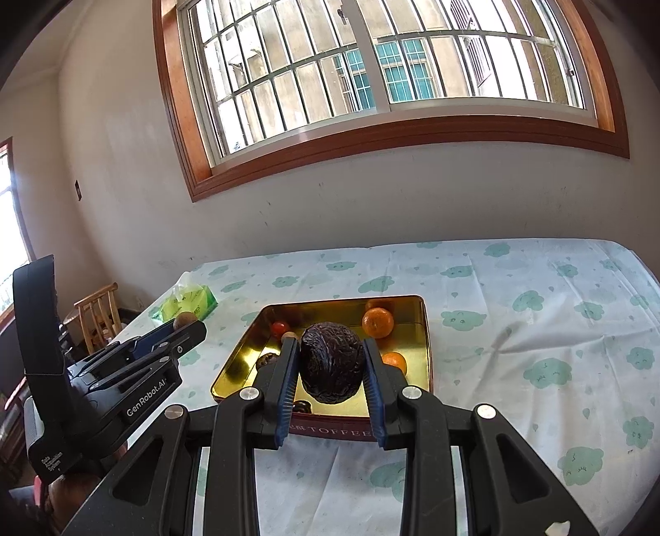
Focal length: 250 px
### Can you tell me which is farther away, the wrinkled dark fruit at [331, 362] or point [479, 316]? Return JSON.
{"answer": "point [479, 316]"}

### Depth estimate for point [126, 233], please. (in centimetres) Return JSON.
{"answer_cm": 127.4}

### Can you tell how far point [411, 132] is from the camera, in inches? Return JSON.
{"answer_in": 20.4}

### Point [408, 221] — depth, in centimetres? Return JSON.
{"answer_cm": 64.7}

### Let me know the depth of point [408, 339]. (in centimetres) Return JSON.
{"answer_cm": 31.9}

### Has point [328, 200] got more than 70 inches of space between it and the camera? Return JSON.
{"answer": false}

